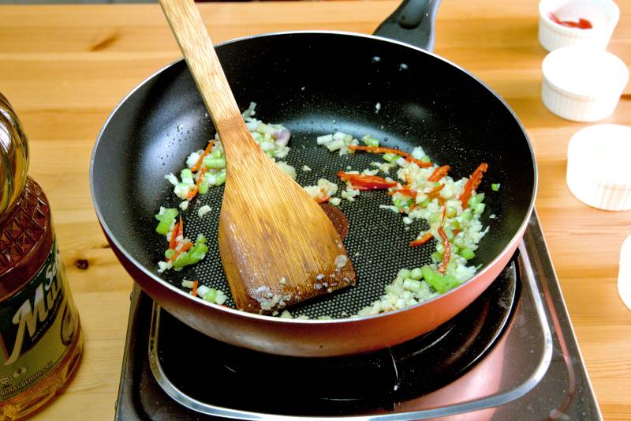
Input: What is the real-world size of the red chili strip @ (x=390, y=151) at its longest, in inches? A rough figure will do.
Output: My estimate is 2 in.
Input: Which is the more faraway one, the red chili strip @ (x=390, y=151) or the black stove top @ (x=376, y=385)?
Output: the red chili strip
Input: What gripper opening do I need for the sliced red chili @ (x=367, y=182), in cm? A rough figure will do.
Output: 1 cm wide.
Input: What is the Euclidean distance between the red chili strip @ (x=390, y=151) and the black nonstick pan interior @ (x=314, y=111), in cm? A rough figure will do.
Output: Around 7 cm.
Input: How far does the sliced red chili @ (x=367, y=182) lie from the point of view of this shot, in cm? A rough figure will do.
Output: I'd estimate 64 cm.
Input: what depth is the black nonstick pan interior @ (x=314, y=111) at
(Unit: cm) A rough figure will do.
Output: It's roughly 69 cm from the lens.
